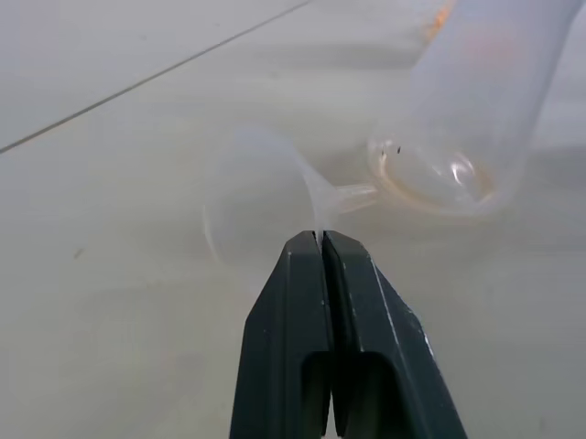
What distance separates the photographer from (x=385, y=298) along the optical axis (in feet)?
0.218

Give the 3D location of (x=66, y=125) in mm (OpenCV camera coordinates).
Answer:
(-136, -57, 215)

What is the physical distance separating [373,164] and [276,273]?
154mm

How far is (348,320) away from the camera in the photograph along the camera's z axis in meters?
0.063

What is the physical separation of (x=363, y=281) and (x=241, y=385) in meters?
0.029

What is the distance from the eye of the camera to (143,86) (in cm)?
25.4

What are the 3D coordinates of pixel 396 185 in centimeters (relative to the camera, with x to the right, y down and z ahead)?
(5.8, -1.9, 20.1)

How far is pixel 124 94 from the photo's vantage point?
0.244 m

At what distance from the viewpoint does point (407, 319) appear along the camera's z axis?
6.4cm

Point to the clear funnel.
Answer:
(265, 197)

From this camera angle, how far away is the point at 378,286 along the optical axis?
6.9 centimetres

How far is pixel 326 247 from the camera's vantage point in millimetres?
84

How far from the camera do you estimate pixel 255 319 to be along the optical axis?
0.064 meters
